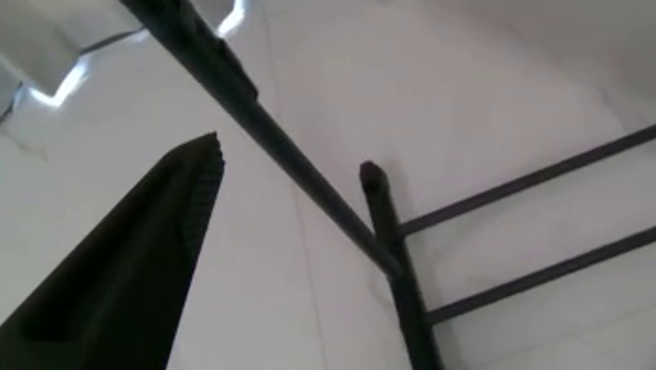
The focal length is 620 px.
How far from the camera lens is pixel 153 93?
1.282 meters

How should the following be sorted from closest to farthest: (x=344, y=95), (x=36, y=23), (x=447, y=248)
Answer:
(x=447, y=248) < (x=344, y=95) < (x=36, y=23)

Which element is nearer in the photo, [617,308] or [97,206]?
[617,308]

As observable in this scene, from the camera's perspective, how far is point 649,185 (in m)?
0.802

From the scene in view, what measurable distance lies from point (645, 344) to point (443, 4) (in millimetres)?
678

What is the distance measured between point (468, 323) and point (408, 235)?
0.163 m

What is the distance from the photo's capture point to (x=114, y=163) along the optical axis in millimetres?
1230

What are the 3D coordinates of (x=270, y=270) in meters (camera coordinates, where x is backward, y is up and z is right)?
(-0.980, -0.133, -0.085)

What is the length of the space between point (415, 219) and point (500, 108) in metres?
0.229

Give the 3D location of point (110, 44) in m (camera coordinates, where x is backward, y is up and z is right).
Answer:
(-1.396, 0.307, -0.467)

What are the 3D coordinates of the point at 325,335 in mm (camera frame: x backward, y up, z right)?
(-893, -214, -1)

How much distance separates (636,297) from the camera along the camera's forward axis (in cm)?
74.4

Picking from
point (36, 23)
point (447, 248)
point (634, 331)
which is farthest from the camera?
point (36, 23)

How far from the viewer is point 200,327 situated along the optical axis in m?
0.979

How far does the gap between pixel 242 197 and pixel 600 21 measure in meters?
0.667

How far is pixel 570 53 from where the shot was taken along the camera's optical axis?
37.45 inches

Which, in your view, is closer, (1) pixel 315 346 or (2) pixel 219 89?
(2) pixel 219 89

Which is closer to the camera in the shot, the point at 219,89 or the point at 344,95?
the point at 219,89

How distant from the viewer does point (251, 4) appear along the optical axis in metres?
1.302

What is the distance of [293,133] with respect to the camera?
1.094m

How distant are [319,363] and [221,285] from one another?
0.720ft

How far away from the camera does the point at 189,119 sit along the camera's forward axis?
120.9 cm

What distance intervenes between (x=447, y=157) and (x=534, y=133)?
13.9 centimetres
